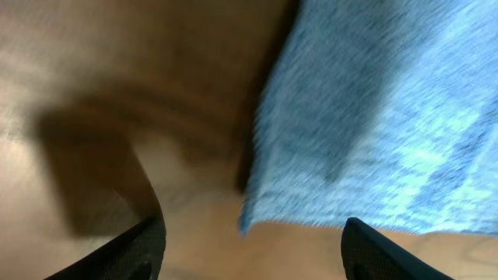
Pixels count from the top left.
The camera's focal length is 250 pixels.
Q: how much do i slide the jaws over and up or down so they're lined up on the cloth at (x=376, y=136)
A: Right 5.7 centimeters / up 2.4 centimeters.
Q: Would the hand remain short of the cloth following a 7.2 centimeters forward move along its axis? Return a boolean.
A: False
